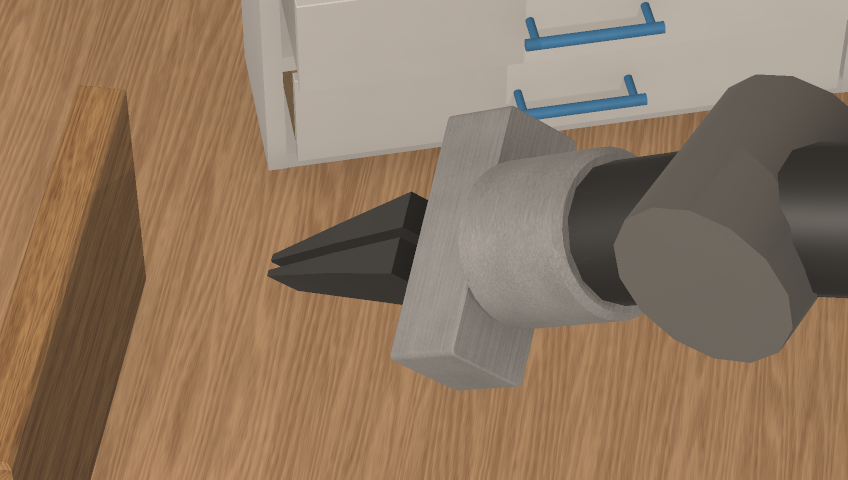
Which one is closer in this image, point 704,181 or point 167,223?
point 704,181

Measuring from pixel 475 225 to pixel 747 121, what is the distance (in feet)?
0.43

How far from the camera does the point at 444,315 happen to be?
1.17 m

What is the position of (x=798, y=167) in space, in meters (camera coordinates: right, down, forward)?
(0.135, -0.026, 1.049)

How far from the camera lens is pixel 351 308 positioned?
2590 millimetres

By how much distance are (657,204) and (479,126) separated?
0.16 m

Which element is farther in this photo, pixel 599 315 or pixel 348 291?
pixel 348 291

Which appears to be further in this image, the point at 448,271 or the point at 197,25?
the point at 197,25

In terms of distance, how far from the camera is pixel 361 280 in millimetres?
1231

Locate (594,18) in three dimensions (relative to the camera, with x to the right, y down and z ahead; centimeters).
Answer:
(15.0, -19.5, 256.6)

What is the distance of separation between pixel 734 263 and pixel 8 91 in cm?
180.4

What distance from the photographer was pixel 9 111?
2.75 metres

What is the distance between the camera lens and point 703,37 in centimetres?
261.0

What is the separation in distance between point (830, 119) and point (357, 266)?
238 mm

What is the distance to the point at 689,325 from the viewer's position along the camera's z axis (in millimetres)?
1082

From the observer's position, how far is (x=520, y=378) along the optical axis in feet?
3.86

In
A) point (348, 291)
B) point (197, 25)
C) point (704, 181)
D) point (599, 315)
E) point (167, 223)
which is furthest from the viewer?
point (197, 25)

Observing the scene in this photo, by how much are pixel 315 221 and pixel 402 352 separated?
1.49 m

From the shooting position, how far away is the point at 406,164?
2.71 m

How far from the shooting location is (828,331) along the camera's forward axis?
2.57 metres

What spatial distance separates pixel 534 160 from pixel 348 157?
155.9cm

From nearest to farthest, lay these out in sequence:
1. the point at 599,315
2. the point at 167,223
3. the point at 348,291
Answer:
the point at 599,315
the point at 348,291
the point at 167,223

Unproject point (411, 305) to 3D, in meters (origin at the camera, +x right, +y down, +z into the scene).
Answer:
(-0.005, 0.027, 1.184)
